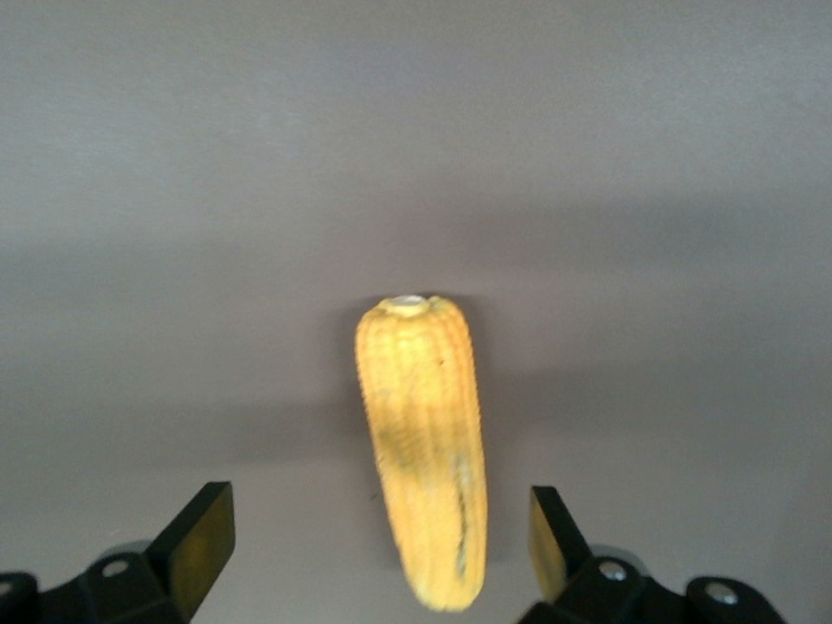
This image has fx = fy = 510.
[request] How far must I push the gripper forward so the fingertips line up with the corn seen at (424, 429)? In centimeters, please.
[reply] The remaining forward travel before the fingers are even with the corn seen at (424, 429) is 4.3 centimeters.
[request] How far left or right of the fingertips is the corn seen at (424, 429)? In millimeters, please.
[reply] The left/right gap between the gripper fingers and the corn seen at (424, 429) measures 13 millimeters right.
